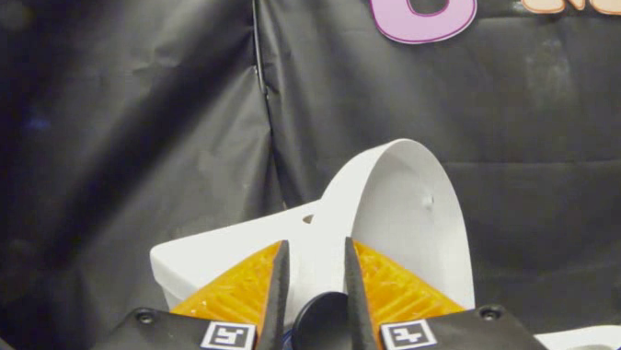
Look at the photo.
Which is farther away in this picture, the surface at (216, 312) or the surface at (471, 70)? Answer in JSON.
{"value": "surface at (471, 70)"}

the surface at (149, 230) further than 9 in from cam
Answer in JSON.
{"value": true}

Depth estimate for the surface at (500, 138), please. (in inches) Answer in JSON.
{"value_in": 21.2}

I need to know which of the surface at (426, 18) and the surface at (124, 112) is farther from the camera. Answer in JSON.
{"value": "surface at (426, 18)"}

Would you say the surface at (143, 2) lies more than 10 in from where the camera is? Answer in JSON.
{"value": true}

